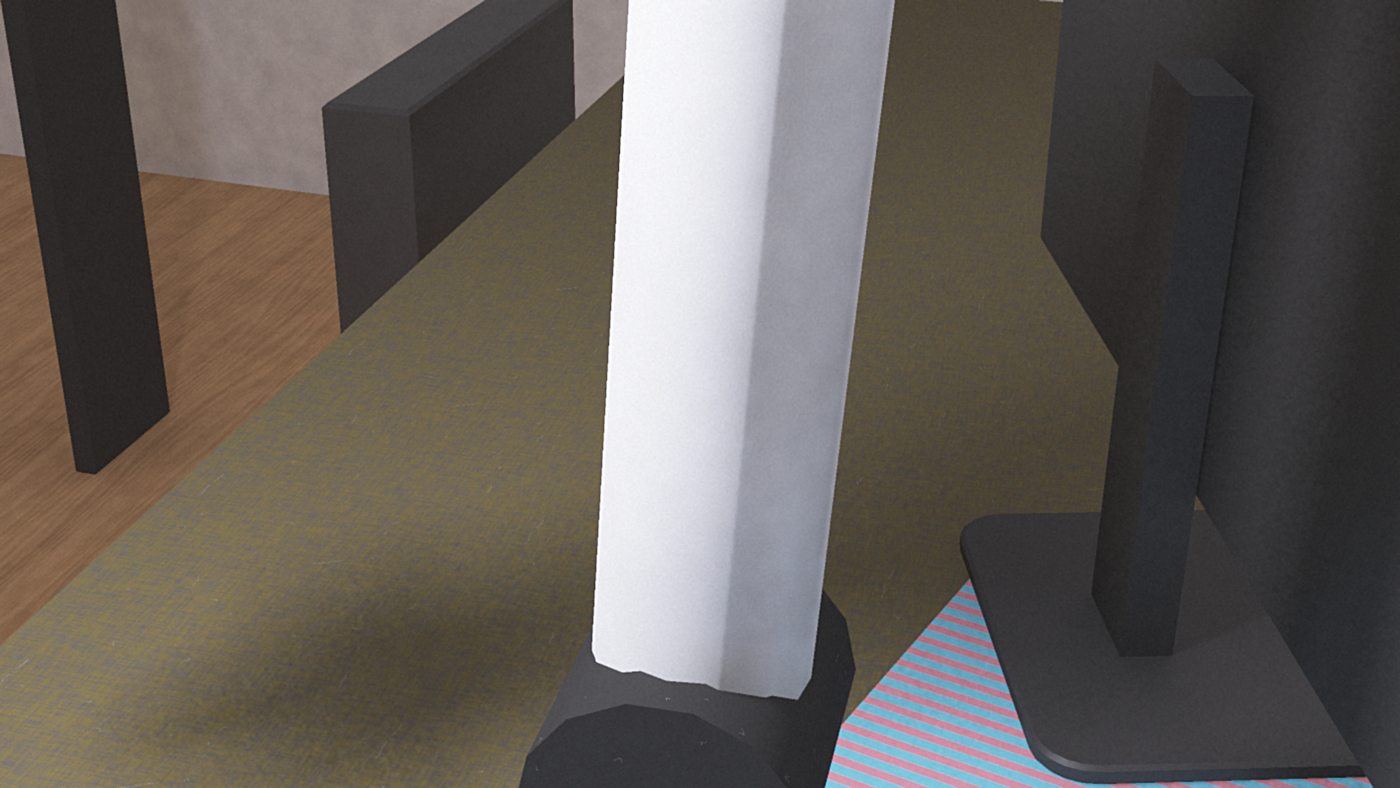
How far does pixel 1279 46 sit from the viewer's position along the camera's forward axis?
71.3 centimetres

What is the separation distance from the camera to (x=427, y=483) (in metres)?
1.023

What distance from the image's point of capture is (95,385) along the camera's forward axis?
285.5cm

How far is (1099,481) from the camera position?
1031 millimetres

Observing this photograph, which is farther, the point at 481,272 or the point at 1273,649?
the point at 481,272

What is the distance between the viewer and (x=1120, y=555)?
2.793ft

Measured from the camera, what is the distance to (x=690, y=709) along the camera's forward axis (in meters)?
0.535

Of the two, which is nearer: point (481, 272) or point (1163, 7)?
point (1163, 7)

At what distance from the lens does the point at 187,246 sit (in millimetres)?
3777

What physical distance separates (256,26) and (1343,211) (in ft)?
11.703

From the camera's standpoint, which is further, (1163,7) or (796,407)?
(1163,7)

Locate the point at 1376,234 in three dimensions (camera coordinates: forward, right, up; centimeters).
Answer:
(62.6, 23.1, 5.5)

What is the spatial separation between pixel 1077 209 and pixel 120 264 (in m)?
2.175

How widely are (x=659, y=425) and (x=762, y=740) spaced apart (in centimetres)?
10.1

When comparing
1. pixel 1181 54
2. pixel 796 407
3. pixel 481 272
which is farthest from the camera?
pixel 481 272

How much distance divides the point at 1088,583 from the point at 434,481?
14.29 inches

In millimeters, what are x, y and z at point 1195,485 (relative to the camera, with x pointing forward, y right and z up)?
(816, 221, -41)

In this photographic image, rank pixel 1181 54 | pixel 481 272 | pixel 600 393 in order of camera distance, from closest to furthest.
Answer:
pixel 1181 54 → pixel 600 393 → pixel 481 272

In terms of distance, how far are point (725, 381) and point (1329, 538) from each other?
287mm

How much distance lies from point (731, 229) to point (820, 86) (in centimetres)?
4.4

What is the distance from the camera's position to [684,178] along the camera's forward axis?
48.0 cm

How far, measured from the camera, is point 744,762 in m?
0.536

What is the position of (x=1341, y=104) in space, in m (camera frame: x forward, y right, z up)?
(0.654, 0.229, 0.103)
